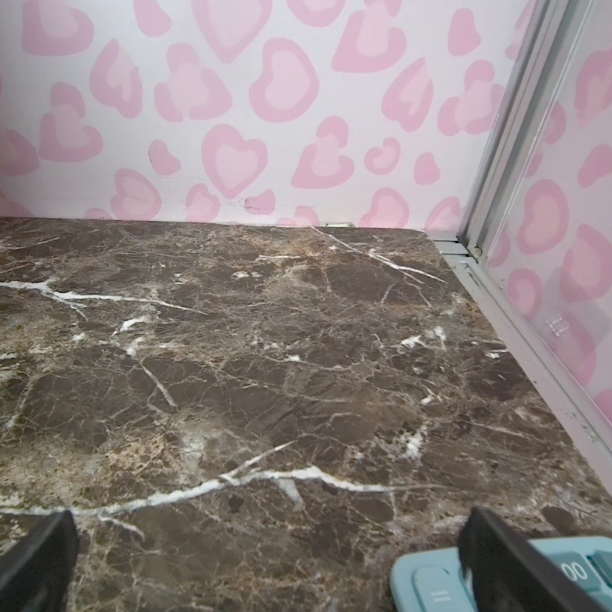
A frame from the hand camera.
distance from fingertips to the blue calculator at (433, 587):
12.4 centimetres
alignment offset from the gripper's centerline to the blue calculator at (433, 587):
right: 7.1 centimetres; down: 9.2 centimetres
